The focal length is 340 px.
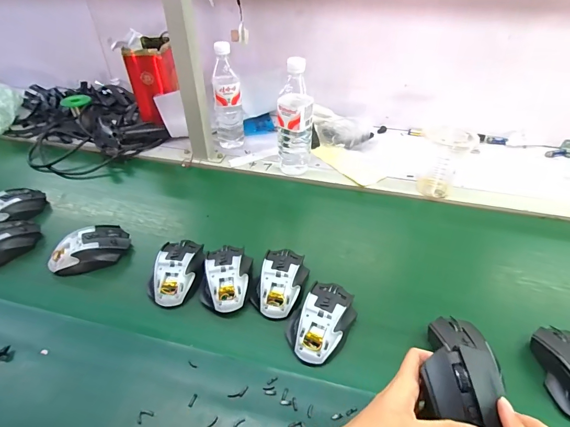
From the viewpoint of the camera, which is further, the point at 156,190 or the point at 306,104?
the point at 156,190

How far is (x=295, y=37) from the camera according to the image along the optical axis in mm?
828

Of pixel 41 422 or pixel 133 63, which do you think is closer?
pixel 41 422

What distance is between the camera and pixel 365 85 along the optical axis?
2.836ft

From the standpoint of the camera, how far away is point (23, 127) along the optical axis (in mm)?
881

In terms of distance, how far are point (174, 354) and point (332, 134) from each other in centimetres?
58.3

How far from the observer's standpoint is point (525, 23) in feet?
2.309

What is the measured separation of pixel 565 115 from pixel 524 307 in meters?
0.561

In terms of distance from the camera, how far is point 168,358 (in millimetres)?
420

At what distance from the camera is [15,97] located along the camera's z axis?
35.19 inches

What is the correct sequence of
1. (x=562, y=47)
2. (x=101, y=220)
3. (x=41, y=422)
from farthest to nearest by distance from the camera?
(x=562, y=47)
(x=101, y=220)
(x=41, y=422)

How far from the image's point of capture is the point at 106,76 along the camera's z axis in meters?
0.991

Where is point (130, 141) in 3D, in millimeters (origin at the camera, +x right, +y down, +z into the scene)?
(-357, -166, 788)

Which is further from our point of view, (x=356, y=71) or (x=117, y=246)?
(x=356, y=71)

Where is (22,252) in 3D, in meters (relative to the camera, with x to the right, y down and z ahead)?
(-0.432, 0.064, 0.561)

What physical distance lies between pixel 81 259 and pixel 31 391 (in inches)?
7.35

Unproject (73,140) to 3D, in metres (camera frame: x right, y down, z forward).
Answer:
(-0.524, -0.182, 0.844)

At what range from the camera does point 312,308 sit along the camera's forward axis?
44.0 cm

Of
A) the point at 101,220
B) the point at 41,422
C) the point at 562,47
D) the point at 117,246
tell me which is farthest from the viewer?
the point at 562,47

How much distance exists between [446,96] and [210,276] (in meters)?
0.726

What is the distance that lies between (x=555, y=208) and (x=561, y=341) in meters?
0.343

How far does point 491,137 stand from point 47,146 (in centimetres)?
108.2

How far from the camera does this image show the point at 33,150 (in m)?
0.802
